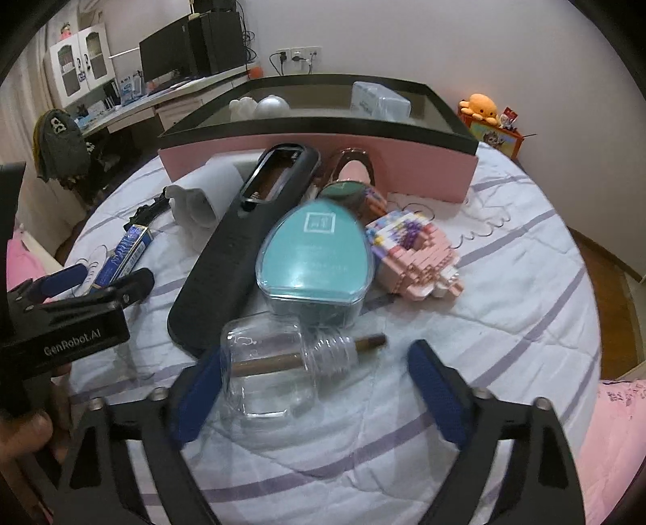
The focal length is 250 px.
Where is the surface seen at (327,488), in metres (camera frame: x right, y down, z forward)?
(0.004, 0.089, 0.077)

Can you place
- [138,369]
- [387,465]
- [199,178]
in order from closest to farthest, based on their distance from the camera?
[387,465] → [138,369] → [199,178]

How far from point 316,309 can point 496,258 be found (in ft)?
0.43

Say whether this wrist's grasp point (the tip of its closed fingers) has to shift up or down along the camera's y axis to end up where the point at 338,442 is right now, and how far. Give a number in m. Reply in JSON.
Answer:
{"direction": "down", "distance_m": 0.034}

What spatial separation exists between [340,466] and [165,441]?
71 mm

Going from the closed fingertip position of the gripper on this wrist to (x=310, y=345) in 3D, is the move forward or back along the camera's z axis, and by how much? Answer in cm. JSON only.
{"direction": "back", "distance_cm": 2.6}

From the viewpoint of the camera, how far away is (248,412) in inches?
3.89

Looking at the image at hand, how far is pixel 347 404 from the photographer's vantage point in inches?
3.92

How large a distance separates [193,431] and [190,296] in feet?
0.26

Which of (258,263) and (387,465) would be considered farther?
(258,263)

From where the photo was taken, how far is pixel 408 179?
174 millimetres

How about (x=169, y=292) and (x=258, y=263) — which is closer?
(x=258, y=263)

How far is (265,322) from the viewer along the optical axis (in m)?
0.12

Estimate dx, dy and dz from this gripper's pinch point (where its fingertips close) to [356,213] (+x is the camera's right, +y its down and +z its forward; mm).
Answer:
(22, -75, 18)

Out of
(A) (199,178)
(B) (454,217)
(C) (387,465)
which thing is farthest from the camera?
(B) (454,217)

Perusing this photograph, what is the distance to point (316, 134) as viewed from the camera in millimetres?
159

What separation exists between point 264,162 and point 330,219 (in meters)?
0.07

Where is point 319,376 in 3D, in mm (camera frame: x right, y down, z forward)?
(0, 46, 107)

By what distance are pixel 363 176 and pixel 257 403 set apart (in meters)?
0.14

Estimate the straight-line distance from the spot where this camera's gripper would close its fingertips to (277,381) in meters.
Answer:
0.03

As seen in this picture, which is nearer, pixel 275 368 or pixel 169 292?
pixel 275 368

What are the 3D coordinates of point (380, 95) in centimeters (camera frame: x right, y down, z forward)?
(5.6, -16.2, 17.5)

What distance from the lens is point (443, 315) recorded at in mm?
121

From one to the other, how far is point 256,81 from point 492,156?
368mm

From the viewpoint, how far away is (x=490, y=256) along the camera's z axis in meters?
0.14

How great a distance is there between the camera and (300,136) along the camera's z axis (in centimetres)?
16.2

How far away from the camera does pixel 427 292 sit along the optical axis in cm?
11.3
